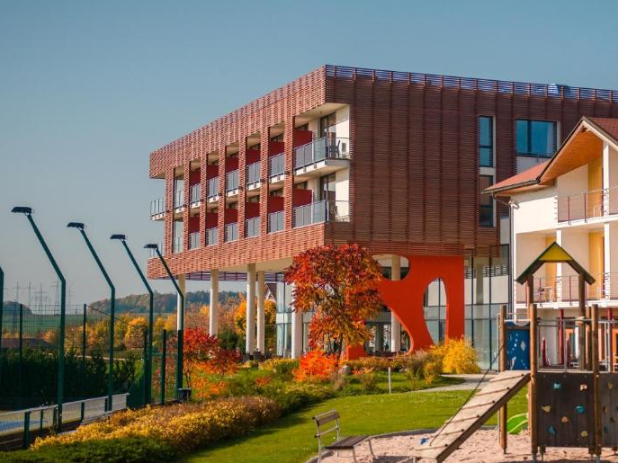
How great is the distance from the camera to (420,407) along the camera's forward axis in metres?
26.8

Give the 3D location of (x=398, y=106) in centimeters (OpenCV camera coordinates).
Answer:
(400, -557, 4796)

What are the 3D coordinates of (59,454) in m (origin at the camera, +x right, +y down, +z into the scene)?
(-4.46, 4.00, 19.77)

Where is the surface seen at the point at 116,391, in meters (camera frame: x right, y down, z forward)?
(-6.54, 5.44, 37.36)

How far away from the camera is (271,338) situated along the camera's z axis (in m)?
73.9

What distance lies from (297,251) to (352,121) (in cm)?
682

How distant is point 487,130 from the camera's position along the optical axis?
4961 cm

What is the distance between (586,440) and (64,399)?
75.9ft

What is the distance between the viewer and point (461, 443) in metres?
17.7

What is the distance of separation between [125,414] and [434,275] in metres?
24.6

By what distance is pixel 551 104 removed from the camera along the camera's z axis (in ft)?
166

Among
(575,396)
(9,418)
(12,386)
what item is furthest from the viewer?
(12,386)

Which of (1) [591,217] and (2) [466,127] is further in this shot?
(2) [466,127]

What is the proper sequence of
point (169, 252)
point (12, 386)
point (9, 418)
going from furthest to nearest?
point (169, 252) > point (12, 386) > point (9, 418)

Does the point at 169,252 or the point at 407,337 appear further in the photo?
the point at 169,252

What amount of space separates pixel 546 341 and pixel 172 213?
31.5 m

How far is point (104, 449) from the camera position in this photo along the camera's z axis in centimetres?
2030

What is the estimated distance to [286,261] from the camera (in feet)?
181

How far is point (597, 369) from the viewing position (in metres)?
16.9

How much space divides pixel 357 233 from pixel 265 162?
9834mm

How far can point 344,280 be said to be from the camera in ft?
135

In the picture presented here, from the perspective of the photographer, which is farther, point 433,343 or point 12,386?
point 433,343

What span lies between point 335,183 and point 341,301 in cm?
999
